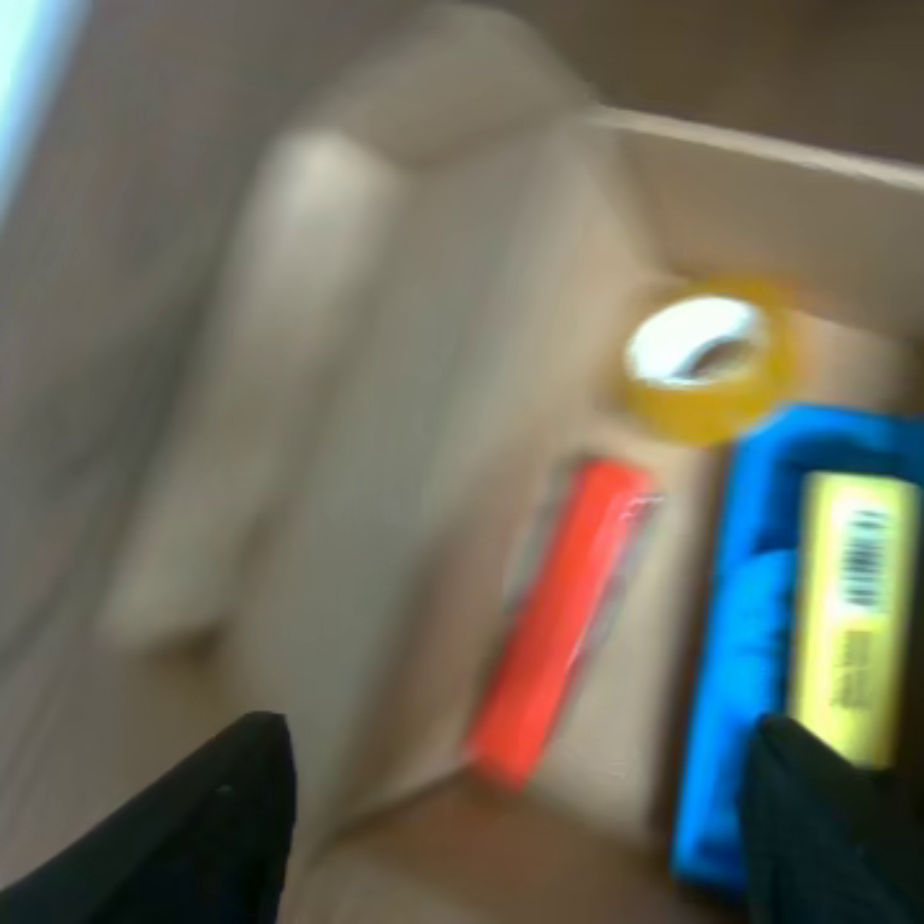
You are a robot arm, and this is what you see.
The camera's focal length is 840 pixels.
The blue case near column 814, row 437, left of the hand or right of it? Right, judging by the image.
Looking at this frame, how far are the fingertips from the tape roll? That's about 0.184 m.
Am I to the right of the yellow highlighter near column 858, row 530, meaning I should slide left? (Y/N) N.
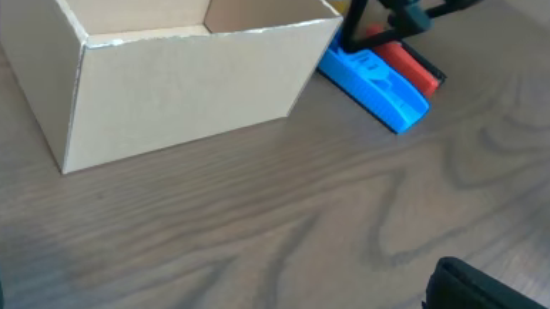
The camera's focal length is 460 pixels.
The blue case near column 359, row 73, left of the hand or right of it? Right, judging by the image.
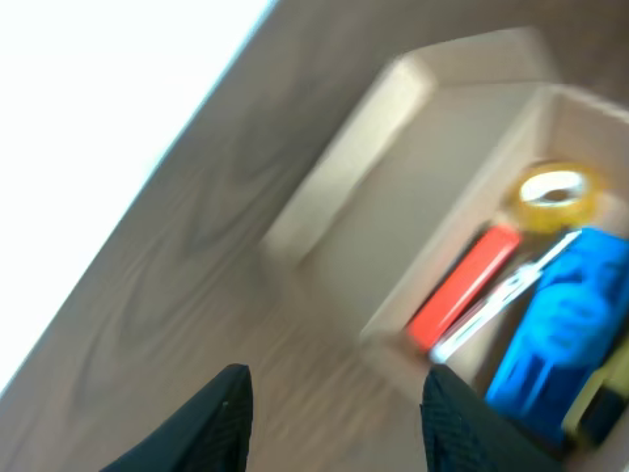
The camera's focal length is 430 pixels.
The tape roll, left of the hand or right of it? Right, judging by the image.
